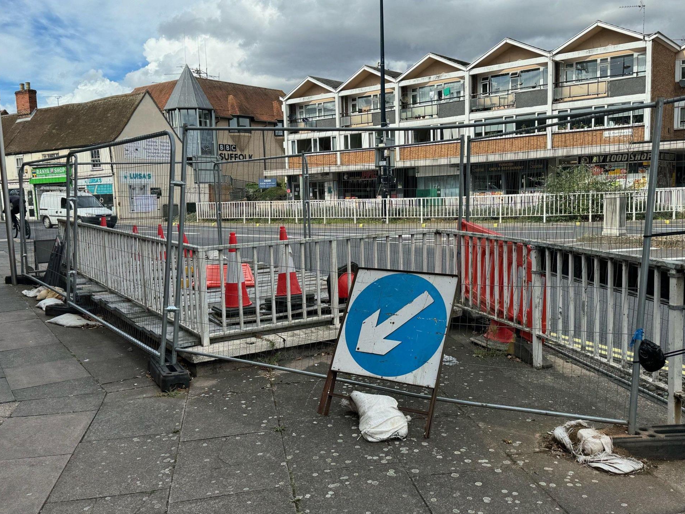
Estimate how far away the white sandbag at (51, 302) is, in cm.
820.7
